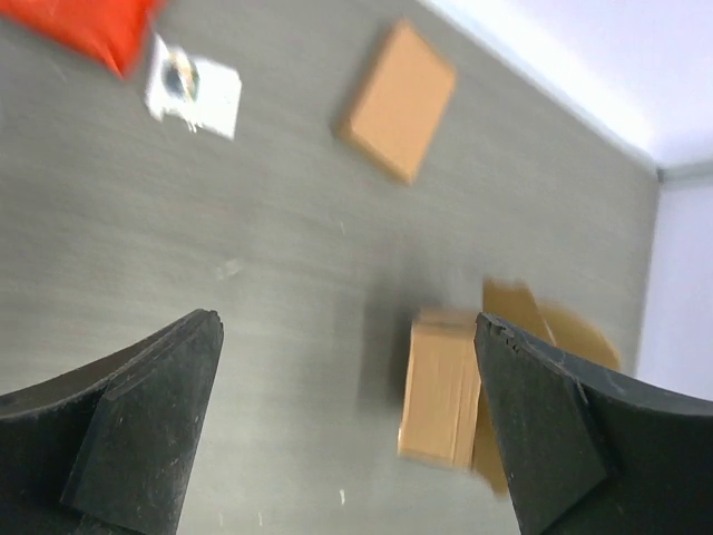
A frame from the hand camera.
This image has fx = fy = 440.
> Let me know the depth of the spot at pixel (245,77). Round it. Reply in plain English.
14 inches, roughly.
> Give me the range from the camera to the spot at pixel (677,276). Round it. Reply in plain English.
Approximately 28 inches.
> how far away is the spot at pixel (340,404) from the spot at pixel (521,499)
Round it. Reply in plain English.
My estimate is 12 inches.
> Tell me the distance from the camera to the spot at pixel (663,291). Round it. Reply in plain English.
29 inches or so.
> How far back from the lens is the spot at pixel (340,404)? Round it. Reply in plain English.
Around 16 inches.
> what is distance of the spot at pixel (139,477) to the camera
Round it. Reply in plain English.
It's about 4 inches away.
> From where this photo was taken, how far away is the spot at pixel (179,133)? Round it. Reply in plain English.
It's 13 inches away.
